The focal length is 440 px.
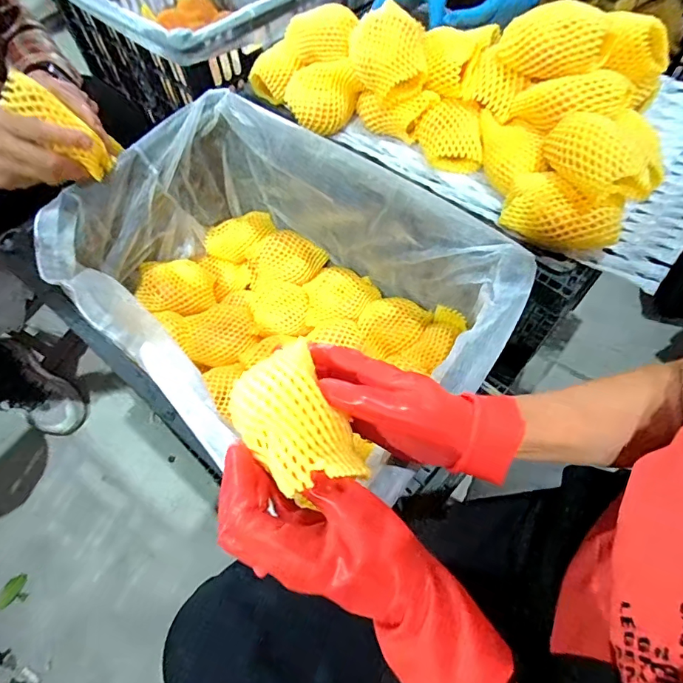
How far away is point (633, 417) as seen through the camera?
0.34 m

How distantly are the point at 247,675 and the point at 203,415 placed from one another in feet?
0.80

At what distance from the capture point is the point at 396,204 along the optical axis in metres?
0.50

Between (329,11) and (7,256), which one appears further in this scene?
(329,11)

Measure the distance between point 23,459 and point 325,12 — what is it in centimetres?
96.1

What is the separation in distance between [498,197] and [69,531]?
935 millimetres

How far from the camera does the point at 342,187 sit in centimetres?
52.6

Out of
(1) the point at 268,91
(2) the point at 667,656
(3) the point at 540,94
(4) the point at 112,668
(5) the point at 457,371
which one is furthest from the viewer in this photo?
(4) the point at 112,668

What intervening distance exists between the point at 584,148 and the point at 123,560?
953 millimetres

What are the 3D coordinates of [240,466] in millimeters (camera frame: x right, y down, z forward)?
(-62, 78, 273)

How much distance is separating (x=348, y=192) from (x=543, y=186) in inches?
8.67

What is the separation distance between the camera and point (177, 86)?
30.60 inches

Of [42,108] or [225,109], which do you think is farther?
[225,109]

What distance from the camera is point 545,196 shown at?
489mm

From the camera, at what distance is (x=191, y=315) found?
0.65 metres

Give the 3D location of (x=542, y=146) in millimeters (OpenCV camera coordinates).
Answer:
(234, -227, 515)

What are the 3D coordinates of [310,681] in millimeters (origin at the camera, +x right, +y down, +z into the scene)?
(-30, 321, 416)

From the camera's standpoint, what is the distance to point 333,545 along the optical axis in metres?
0.24

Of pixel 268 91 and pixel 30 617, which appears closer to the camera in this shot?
pixel 268 91

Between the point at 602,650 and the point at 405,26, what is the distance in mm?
649

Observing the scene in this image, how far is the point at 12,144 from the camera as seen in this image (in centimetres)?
45.4

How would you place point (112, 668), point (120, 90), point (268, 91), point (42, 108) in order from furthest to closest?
point (120, 90)
point (112, 668)
point (268, 91)
point (42, 108)

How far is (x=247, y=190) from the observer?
0.71 meters
